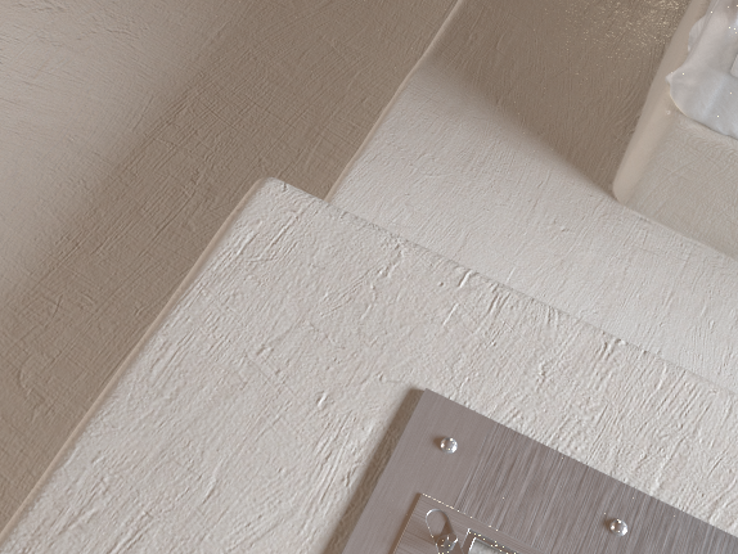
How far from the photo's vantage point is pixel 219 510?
3.56ft

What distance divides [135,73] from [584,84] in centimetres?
82

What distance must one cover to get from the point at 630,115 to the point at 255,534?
1.18 meters

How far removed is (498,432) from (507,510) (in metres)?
0.09

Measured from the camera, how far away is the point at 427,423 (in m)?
1.16

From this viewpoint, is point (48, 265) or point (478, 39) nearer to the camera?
point (48, 265)

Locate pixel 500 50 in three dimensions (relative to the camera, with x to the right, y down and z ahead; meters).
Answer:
(0.23, -0.40, 2.01)

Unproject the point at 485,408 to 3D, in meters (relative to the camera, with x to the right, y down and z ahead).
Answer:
(0.12, 0.14, 1.19)

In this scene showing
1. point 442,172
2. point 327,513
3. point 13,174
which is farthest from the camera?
point 13,174

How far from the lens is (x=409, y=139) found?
6.13 ft

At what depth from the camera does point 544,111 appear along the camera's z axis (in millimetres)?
1945

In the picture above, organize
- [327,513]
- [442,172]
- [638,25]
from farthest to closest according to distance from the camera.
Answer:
[638,25] → [442,172] → [327,513]

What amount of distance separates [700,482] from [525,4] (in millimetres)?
1163

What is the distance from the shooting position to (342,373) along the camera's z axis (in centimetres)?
119

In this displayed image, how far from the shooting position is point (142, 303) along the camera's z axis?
187cm

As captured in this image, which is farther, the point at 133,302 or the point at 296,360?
the point at 133,302

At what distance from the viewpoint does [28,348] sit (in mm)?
1796

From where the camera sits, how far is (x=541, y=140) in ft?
6.25

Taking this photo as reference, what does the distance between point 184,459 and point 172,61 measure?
1.22 metres

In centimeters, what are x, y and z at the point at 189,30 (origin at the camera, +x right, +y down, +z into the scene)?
(-34, -47, 221)

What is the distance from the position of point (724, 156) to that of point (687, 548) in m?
0.74

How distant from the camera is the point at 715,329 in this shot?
5.73 ft

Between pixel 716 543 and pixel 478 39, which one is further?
pixel 478 39
